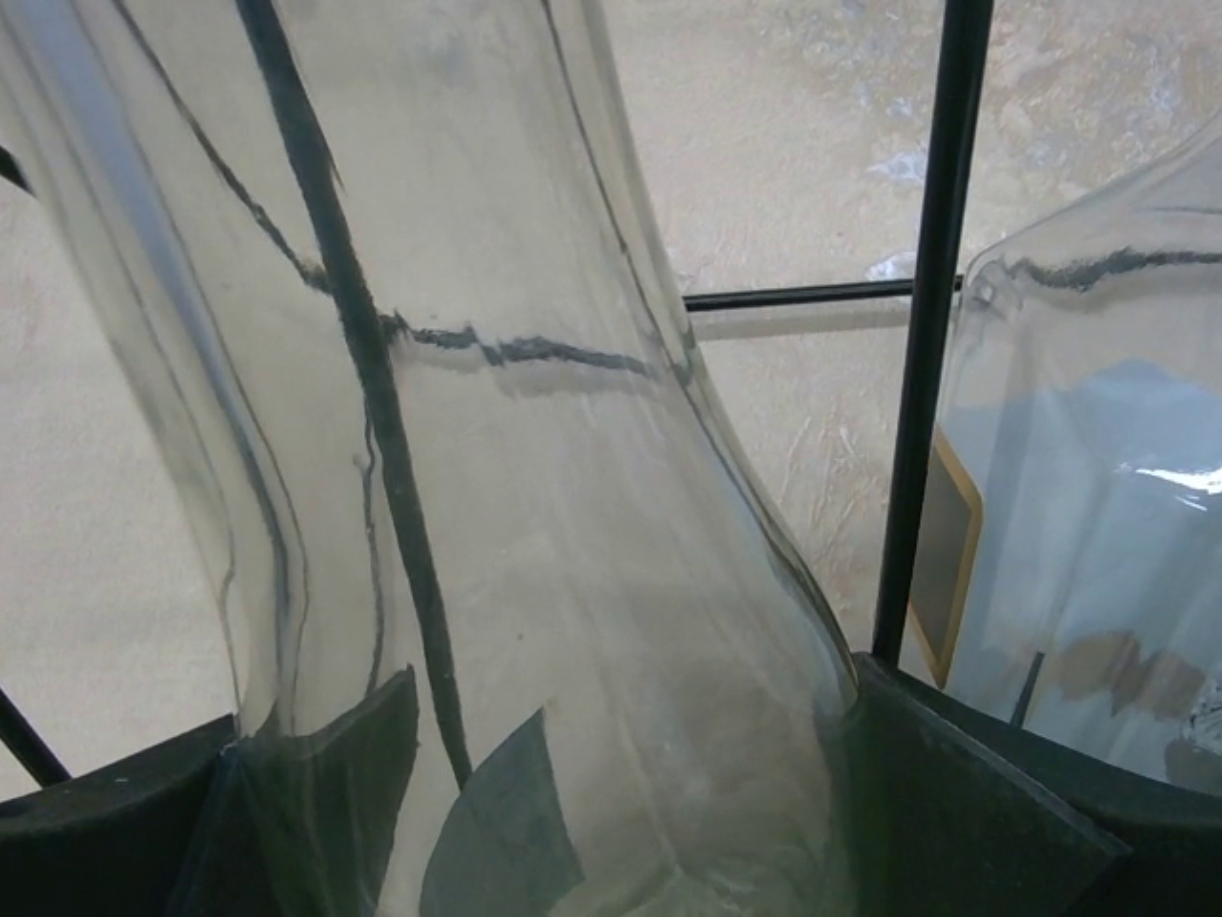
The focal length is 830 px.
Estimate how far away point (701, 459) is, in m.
0.259
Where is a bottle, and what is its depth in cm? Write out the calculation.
Location: (333, 172)
Opposite edges: (196, 533), (695, 344)
Size in pixels = √((695 − 196)² + (533 − 344)²) = 534 px
Real size ≈ 17.3 cm
Distance = focal length × real size / size in pixels = 830 × 17.3 / 534 = 26.9 cm
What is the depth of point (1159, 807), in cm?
7.0
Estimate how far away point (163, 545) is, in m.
0.270
